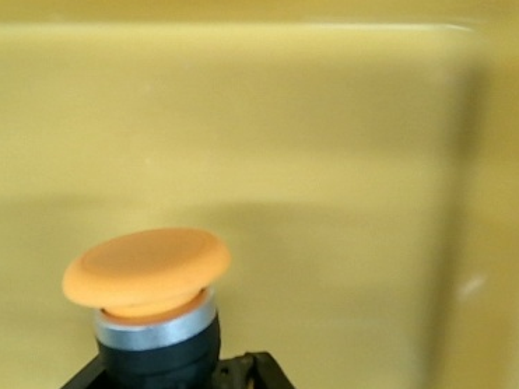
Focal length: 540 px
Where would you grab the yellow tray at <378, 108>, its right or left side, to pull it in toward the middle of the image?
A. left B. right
A
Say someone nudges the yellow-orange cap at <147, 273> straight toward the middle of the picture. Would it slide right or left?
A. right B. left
A
